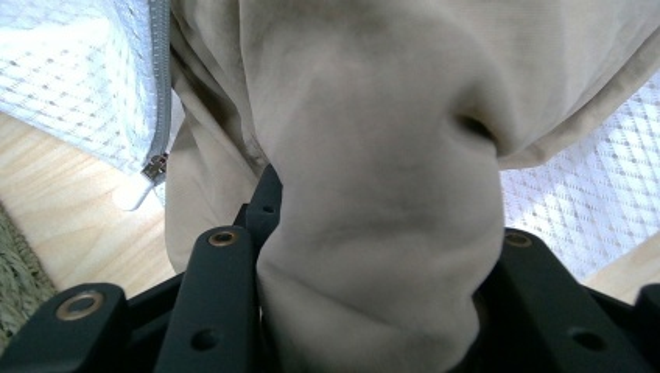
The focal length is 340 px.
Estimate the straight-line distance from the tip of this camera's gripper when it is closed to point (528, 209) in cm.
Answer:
11.1

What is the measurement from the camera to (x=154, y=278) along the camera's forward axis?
162 millimetres

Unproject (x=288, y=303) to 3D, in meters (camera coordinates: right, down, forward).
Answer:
(-0.008, 0.023, 0.065)

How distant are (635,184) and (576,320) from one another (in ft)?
0.545

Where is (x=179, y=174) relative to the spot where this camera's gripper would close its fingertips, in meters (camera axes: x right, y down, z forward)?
(-0.068, -0.007, 0.018)

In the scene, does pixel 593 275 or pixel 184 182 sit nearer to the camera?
pixel 184 182

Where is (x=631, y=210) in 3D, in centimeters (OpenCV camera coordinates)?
(15.3, 1.2, 17.0)

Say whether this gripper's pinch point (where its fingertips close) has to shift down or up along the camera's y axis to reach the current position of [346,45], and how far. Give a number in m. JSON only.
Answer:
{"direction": "up", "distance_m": 0.026}

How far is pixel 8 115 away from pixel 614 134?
1.006 ft

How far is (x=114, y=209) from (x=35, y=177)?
0.139ft

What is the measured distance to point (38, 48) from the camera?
5.98 inches

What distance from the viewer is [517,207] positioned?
0.172 meters

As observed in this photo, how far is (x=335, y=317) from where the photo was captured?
0.203 ft

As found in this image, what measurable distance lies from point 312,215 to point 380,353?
0.089 ft

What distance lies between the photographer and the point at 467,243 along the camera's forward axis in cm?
6.0

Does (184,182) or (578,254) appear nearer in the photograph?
(184,182)

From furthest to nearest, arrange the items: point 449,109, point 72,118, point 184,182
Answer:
point 72,118, point 184,182, point 449,109

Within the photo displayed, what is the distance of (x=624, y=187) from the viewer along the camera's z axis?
17.0 cm

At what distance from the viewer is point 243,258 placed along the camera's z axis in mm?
72

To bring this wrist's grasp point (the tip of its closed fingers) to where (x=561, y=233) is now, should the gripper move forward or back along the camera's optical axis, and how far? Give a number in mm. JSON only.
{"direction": "forward", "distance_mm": 60}

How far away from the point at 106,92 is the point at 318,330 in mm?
160

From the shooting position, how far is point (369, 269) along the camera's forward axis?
6.0 centimetres

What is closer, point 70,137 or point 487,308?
point 487,308

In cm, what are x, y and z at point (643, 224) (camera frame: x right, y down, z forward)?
(15.8, 1.9, 16.9)

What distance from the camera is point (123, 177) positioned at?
16.7 centimetres

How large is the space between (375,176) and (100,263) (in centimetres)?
16.2

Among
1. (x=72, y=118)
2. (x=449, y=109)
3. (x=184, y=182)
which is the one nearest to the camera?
(x=449, y=109)
